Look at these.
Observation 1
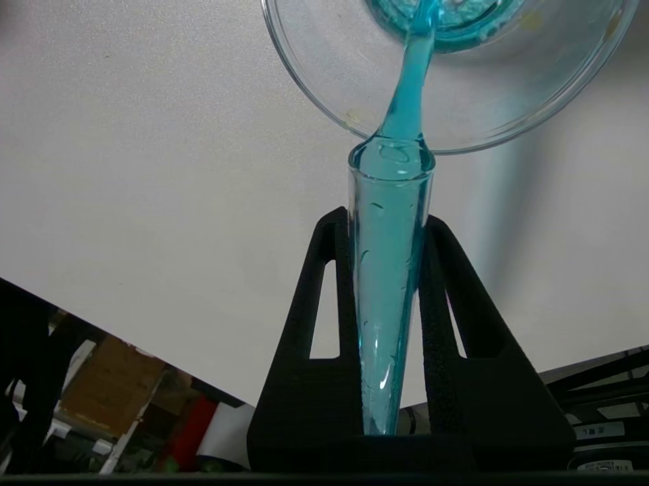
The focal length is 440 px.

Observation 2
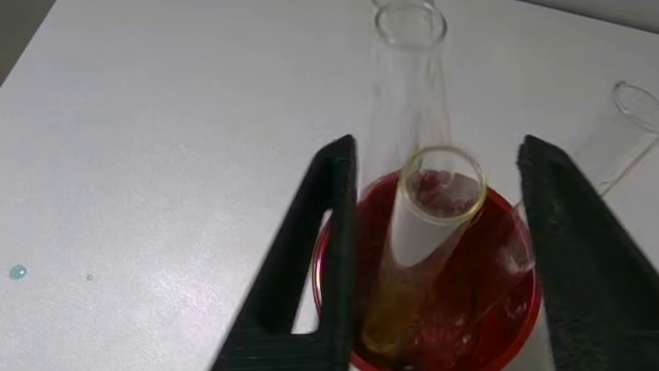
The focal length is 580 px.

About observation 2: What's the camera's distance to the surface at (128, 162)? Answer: 335 millimeters.
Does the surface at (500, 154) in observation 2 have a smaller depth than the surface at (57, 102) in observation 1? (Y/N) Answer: N.
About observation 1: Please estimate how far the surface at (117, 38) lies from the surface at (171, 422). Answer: 3405 millimeters.
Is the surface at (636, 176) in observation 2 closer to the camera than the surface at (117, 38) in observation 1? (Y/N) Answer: N.
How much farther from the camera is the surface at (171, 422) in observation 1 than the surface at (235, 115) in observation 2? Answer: 2802 millimeters.
